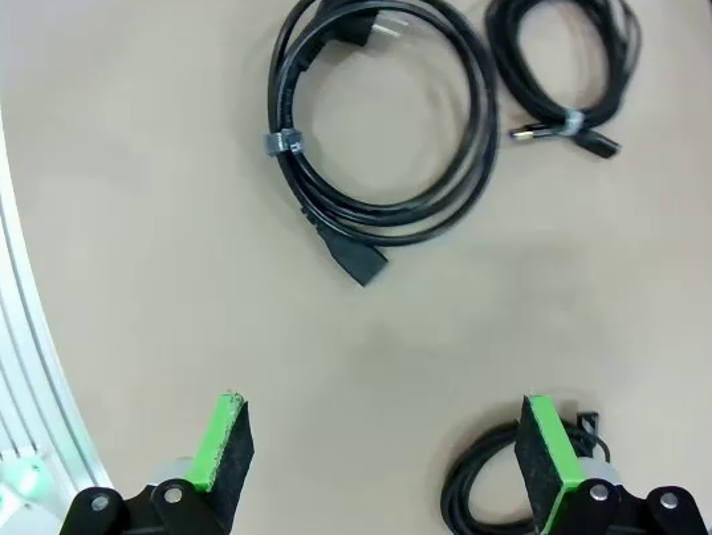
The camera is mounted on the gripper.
Q1. i need the depth for point (129, 206)
Answer in a sentence.
A1. The camera is 10.9 inches from point (129, 206).

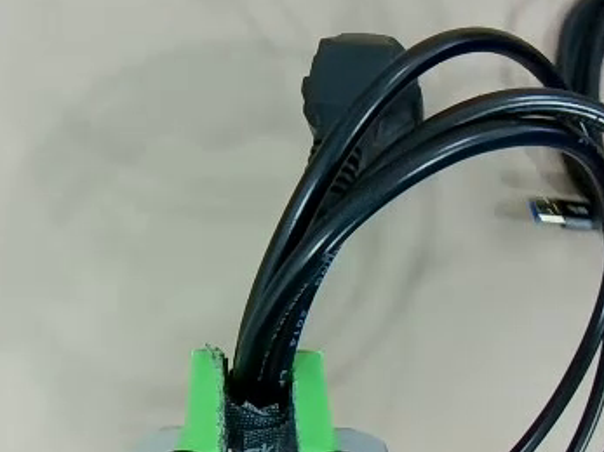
Q2. i need the depth for point (103, 166)
Answer in a sentence.
A2. The camera is 9.2 inches from point (103, 166).

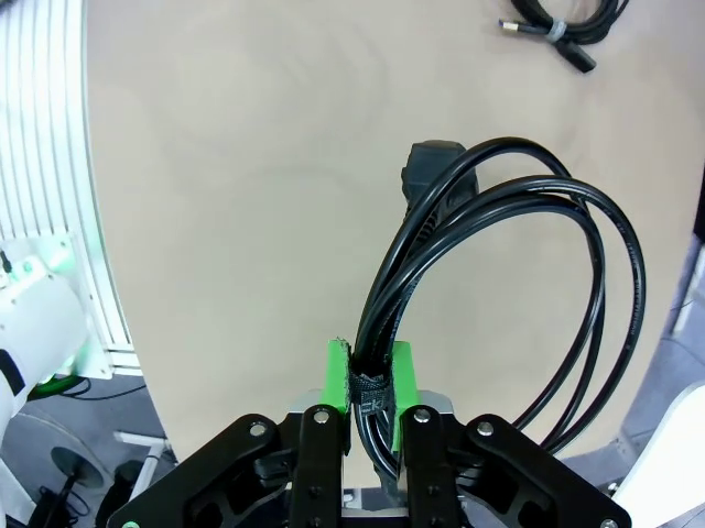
Q3. i need the depth for point (393, 70)
Answer in a sentence.
A3. The camera is 10.4 inches from point (393, 70).

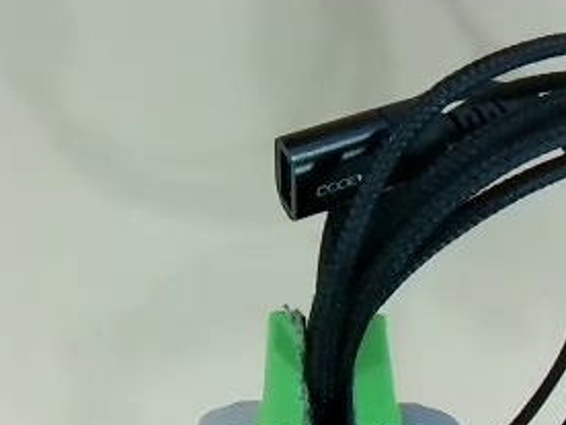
Q4. i need the depth for point (495, 267)
Answer in a sentence.
A4. The camera is 11.9 inches from point (495, 267).

